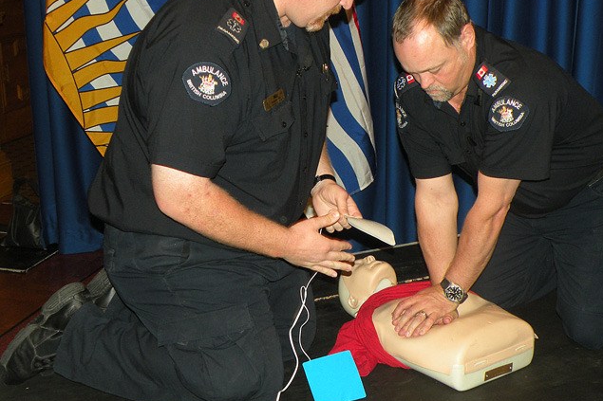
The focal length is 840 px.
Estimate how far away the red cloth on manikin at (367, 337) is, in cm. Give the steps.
Endpoints: (330, 353), (429, 282)
Actual size ~ 32.0 cm
Size in the image = sqrt((429 - 330)**2 + (353 - 282)**2) = 122 px
Depth = focal length * actual size / size in the image = 840 * 32.0 / 122 = 220.3 cm
